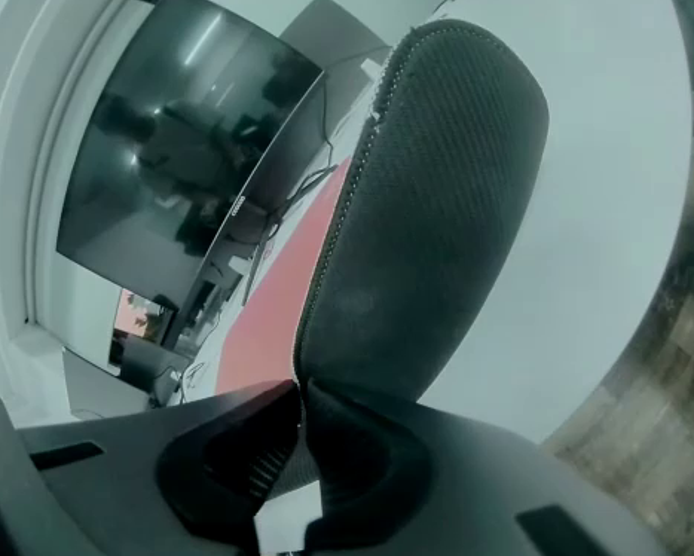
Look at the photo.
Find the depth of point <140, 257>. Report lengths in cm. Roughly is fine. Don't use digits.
Thirty-six centimetres.

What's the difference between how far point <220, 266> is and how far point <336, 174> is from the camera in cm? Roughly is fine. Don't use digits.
Twenty centimetres.

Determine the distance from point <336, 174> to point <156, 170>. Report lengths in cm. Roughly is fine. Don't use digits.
Thirty-four centimetres.

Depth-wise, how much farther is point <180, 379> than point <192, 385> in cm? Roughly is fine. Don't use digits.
Sixteen centimetres.

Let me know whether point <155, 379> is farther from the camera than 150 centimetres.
No.

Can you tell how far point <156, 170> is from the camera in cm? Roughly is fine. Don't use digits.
Thirty centimetres.

